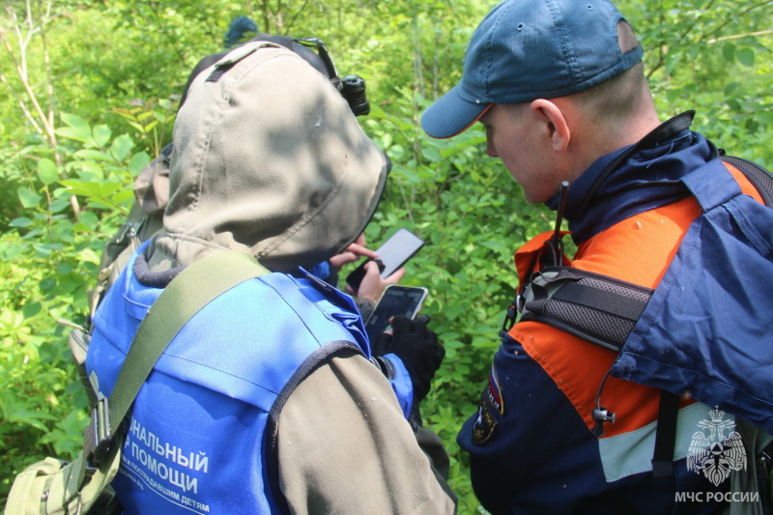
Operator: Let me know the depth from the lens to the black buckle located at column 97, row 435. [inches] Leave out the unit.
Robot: 35.2
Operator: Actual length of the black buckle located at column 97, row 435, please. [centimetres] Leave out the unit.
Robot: 8.8
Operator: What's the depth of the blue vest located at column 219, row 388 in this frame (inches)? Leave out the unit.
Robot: 32.3
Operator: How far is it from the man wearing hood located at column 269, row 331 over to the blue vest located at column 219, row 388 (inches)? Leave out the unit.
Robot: 3.2
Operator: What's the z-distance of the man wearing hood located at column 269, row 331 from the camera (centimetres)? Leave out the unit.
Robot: 84.2
